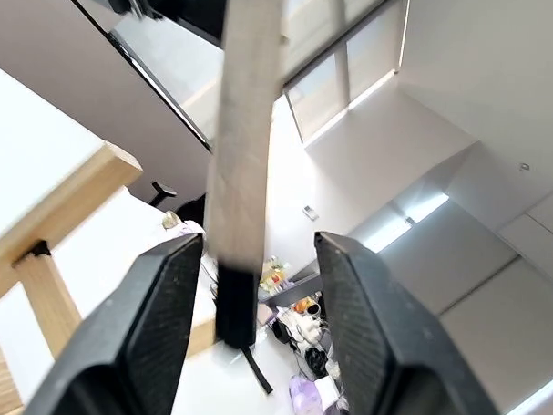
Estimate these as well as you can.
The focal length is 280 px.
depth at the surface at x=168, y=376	0.07 metres.
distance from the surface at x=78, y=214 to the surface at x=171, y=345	0.20 metres.
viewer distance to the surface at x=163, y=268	0.07 metres.
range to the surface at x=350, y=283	0.07 metres.
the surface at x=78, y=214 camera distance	0.22 metres.
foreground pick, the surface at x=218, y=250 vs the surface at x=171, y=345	The surface at x=171, y=345.
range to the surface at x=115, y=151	0.21 metres.
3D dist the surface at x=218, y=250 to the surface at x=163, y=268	0.03 metres.
